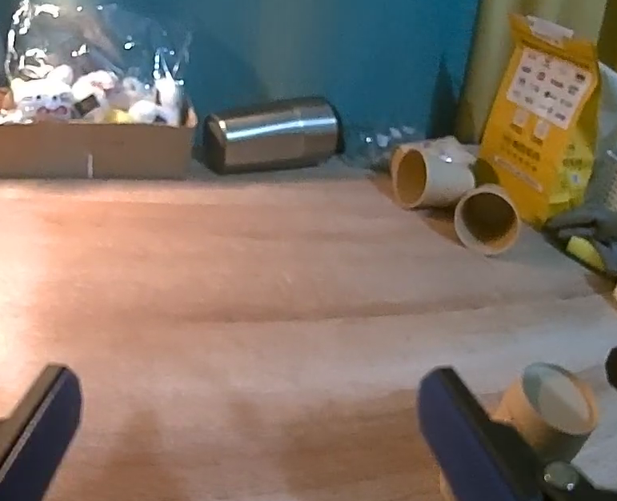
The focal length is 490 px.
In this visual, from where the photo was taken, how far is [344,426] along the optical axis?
0.288 m

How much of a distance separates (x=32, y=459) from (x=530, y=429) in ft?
0.719

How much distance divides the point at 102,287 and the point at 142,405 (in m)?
0.118

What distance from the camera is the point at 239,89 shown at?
61.6 centimetres

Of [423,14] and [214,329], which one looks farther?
[423,14]

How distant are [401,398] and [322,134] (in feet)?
1.194

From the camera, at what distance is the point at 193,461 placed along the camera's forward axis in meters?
0.243

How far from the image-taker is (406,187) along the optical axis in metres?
0.596

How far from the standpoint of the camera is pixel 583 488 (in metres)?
0.071

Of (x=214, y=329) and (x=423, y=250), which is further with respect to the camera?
(x=423, y=250)

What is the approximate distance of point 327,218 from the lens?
52.4cm

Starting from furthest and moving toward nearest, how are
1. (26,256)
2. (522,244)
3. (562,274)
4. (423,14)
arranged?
(423,14) → (522,244) → (562,274) → (26,256)

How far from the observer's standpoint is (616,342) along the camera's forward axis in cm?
42.2

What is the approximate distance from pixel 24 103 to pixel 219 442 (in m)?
0.369

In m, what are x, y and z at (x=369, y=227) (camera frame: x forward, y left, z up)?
(0.523, -0.065, 0.024)

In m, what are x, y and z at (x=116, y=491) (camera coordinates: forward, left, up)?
(0.213, 0.094, -0.123)

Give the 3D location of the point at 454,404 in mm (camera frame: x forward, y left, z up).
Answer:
(100, -32, -33)

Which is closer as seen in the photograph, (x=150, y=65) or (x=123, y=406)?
(x=123, y=406)

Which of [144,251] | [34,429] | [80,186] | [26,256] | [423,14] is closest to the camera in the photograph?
[34,429]

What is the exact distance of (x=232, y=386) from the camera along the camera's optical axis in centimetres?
29.6

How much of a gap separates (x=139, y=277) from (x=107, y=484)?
18.5 cm

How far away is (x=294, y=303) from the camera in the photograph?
0.383 metres

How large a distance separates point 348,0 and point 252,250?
37.5 centimetres
